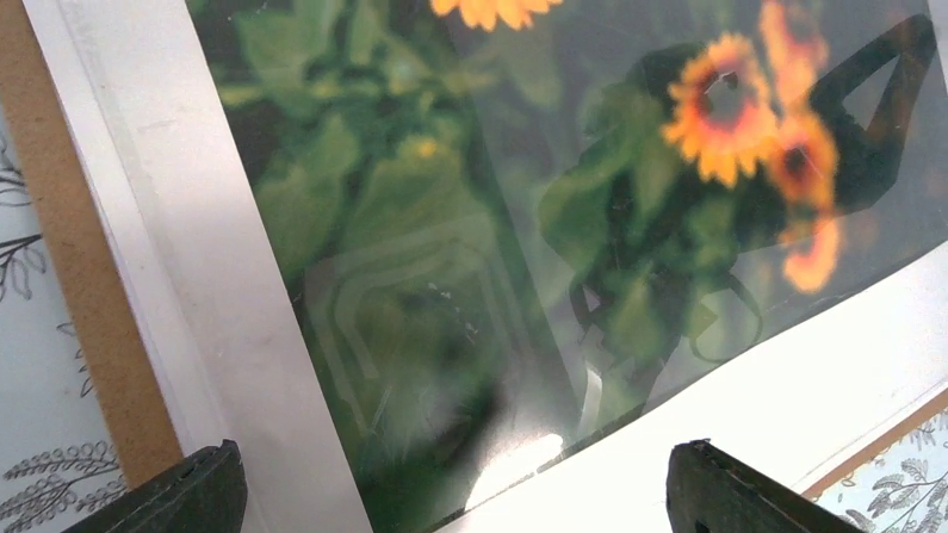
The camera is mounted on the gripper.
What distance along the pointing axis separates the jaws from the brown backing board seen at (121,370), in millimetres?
6 mm.
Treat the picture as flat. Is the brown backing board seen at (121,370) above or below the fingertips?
Above.
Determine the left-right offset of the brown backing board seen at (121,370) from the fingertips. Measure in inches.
Left 2.4 in.
